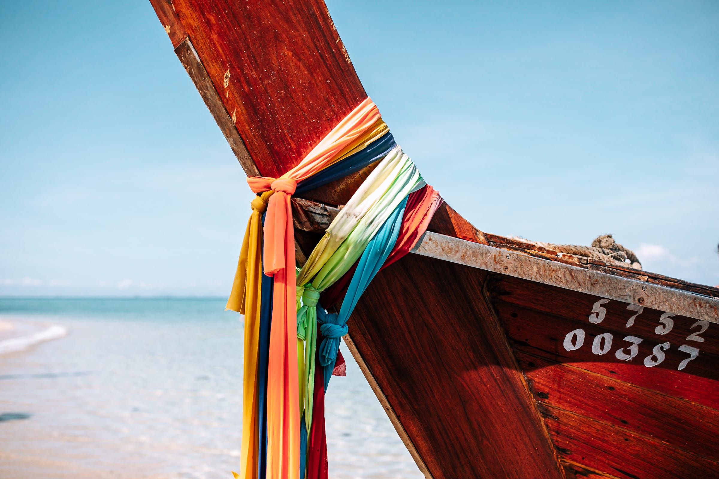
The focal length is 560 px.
How far is the navy blue ribbon near x=349, y=164 from me, looking through this camera?
=> From where the picture was taken, the navy blue ribbon near x=349, y=164 is about 132 cm away.
How much distance lies between the light green ribbon near x=310, y=342 and the navy blue ribbon near x=349, y=164, point to point?
=> Taking depth into account, the light green ribbon near x=310, y=342 and the navy blue ribbon near x=349, y=164 are 42 cm apart.
Let me know the depth of the light green ribbon near x=310, y=342.
=> The estimated depth of the light green ribbon near x=310, y=342 from the camera is 127 cm.
I want to know how far the blue knot near x=329, y=335 is from the camera.
=> Seen from the camera, the blue knot near x=329, y=335 lies at a depth of 129 cm.
depth from camera for point x=514, y=380
=> The image puts point x=514, y=380 at a depth of 154 cm.
Say the depth of the teal fabric ribbon near x=357, y=289.
=> The camera sees the teal fabric ribbon near x=357, y=289 at a depth of 127 cm.
Which is closer: point x=372, y=207, point x=674, y=353?
=> Of point x=372, y=207 and point x=674, y=353, the camera is closer to point x=372, y=207.
What's the distance from my viewpoint to point x=608, y=387?
=> Seen from the camera, point x=608, y=387 lies at a depth of 152 cm.
